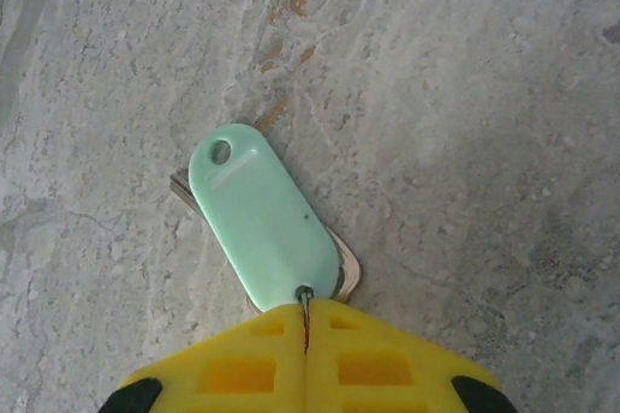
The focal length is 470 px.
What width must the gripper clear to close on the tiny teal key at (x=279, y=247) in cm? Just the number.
2.1
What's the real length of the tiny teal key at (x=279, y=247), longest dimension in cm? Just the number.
4.2
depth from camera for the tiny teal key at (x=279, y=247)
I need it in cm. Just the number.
10.4
